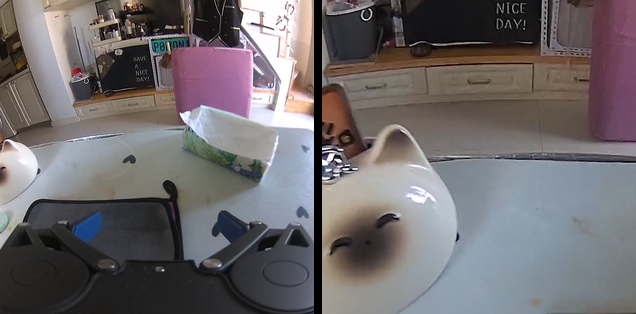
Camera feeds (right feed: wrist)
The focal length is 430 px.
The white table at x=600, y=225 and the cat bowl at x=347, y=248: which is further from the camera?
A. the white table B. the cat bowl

A

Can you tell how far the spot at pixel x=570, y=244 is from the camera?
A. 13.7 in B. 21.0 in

A

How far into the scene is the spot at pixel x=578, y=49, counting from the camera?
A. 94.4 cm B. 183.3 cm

B

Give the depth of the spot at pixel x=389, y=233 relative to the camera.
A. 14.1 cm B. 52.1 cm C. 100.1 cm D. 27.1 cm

D

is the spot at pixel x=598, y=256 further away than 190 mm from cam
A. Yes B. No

A

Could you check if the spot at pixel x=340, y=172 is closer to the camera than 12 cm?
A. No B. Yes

A

